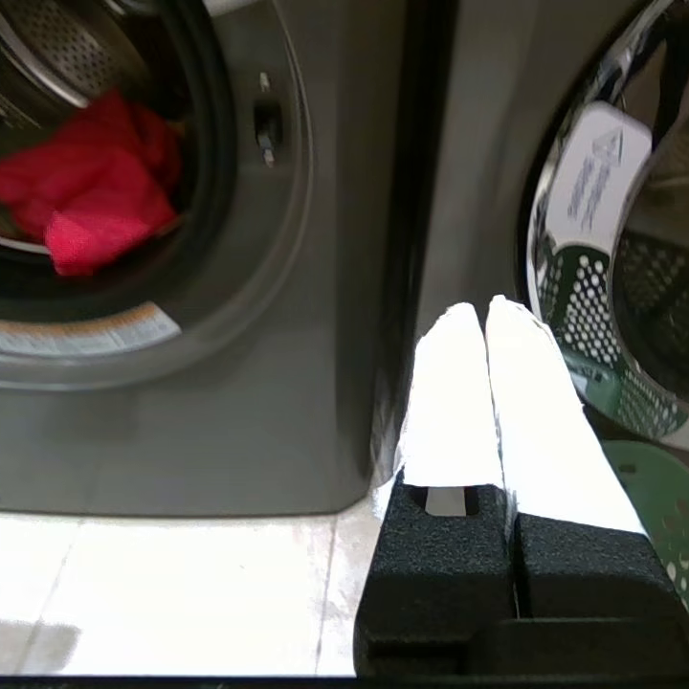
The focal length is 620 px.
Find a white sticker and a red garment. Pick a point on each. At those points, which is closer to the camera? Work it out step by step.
White sticker: at (606, 151), depth ≈ 40.4 cm
Red garment: at (82, 188), depth ≈ 63.0 cm
Comparison: 40.4 < 63.0
Closer: white sticker
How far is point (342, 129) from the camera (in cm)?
43.3
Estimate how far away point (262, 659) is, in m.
0.722
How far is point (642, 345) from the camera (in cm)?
53.4
